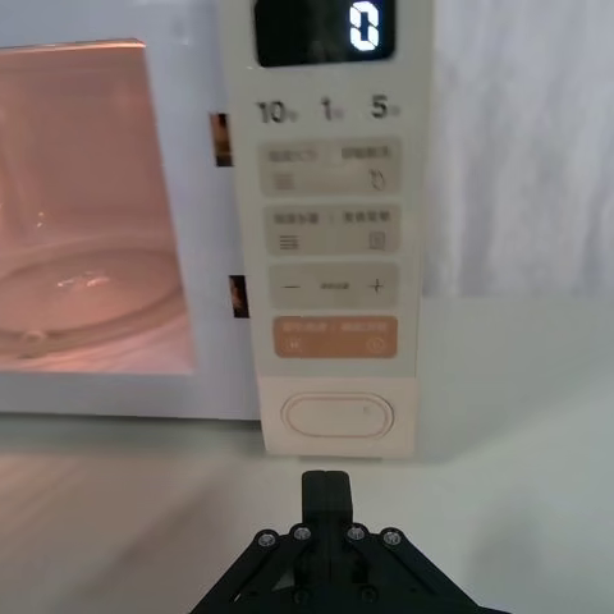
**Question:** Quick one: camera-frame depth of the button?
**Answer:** 272 mm

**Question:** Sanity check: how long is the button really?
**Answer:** 60 mm

